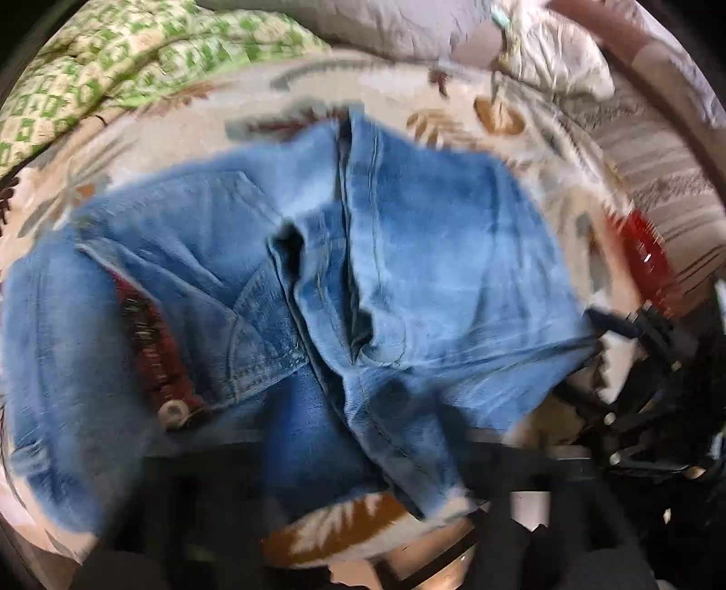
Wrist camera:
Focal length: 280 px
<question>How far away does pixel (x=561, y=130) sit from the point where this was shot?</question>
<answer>roughly 38.4 centimeters</answer>
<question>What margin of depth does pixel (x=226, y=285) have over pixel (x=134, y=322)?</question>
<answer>roughly 3.6 centimeters</answer>
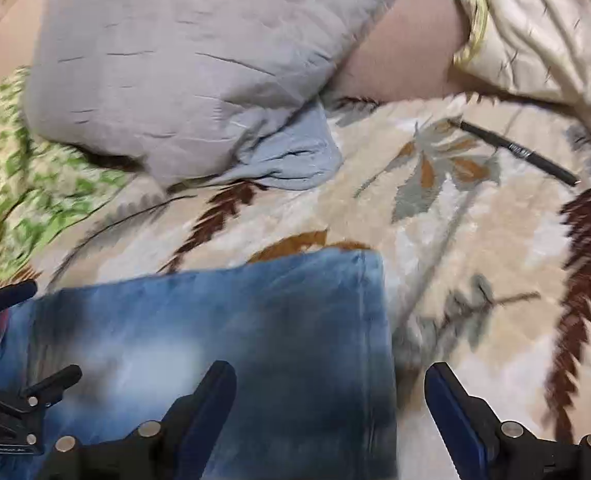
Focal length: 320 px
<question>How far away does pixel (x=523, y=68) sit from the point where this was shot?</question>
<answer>roughly 25.5 centimeters</answer>
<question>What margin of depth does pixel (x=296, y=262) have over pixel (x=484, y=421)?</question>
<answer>roughly 17.1 centimeters</answer>
